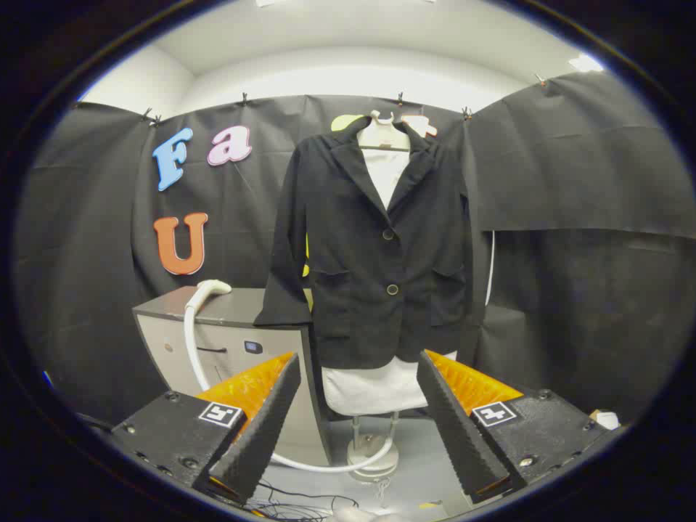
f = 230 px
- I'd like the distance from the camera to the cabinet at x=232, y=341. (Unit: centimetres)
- 44.5 cm.
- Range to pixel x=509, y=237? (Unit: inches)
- 34.6 in.
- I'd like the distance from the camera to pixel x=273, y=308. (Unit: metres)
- 0.463 m.
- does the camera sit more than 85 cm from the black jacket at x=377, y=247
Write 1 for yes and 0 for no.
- 0
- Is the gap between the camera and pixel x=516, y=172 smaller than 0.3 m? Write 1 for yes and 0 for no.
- 0
